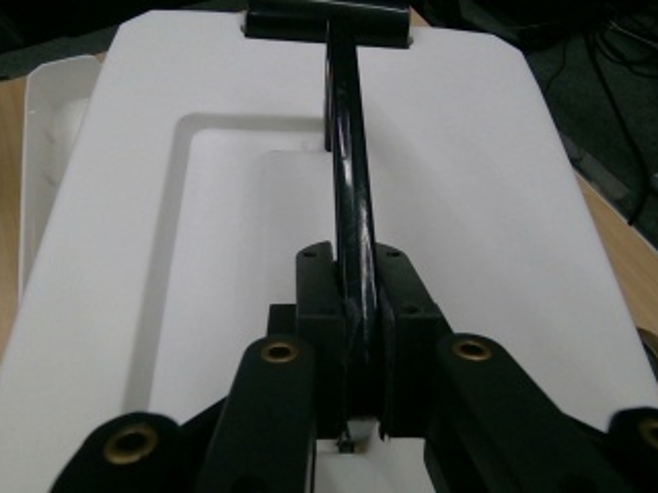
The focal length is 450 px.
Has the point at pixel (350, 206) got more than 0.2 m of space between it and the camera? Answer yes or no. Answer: no
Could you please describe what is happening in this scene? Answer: A black two-fingered gripper is holding a glossy black rod that has a wider crosspiece at its far end. Beneath it is a large white board or panel with a recessed area, resting on a wooden surface. Some dark cables can be seen in the background at the upper right.
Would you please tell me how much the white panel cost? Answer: Sorry, I can't tell from the photo.
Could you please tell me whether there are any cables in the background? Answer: Yes, there are dark cables at the upper right.
